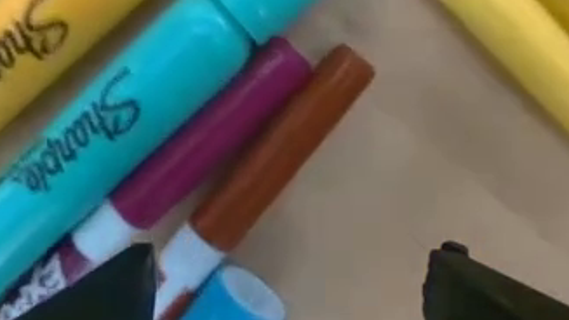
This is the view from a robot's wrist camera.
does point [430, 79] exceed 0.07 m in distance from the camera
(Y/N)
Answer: Y
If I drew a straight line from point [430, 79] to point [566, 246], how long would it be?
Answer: Best guess: 0.053 m.
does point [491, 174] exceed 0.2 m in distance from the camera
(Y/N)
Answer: N
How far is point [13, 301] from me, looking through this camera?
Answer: Depth: 0.116 m.
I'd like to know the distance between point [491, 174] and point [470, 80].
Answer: Close to 0.022 m.
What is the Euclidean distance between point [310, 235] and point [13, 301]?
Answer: Roughly 0.067 m in a straight line.
